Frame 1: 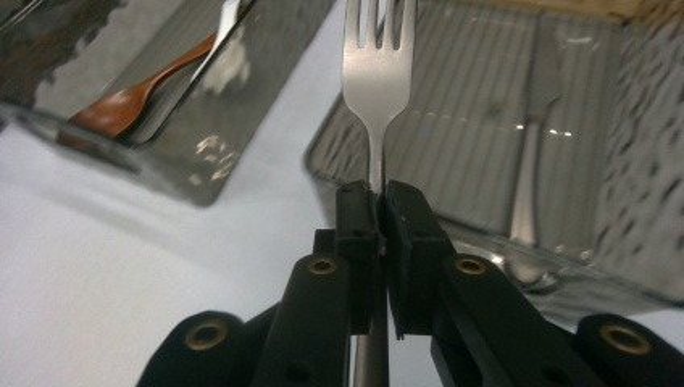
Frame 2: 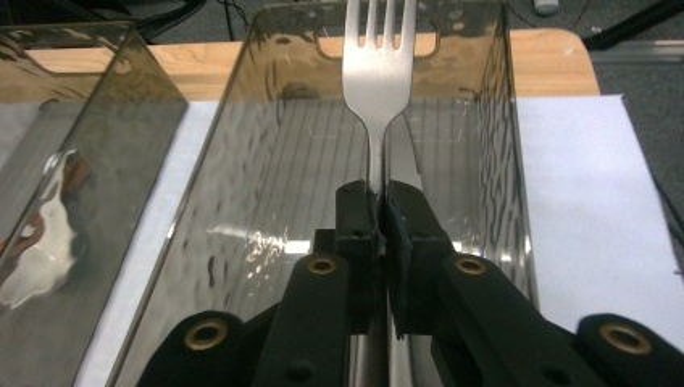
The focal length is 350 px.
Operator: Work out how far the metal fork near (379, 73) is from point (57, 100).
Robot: around 35.6 cm
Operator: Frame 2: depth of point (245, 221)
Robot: around 23.0 cm
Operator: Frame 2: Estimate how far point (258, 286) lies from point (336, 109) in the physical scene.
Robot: around 14.5 cm
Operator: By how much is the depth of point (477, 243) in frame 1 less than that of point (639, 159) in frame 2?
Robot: 8.2 cm
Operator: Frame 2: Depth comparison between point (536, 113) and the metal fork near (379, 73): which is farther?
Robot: point (536, 113)
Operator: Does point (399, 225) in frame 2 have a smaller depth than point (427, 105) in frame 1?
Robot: yes
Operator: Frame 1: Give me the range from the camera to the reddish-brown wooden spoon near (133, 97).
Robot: around 26.6 cm
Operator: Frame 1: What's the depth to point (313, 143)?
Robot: around 16.0 cm
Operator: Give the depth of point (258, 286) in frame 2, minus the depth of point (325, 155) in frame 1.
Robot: 4.6 cm
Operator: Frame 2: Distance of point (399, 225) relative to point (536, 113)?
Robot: around 21.8 cm
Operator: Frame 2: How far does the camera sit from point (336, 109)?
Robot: around 27.5 cm
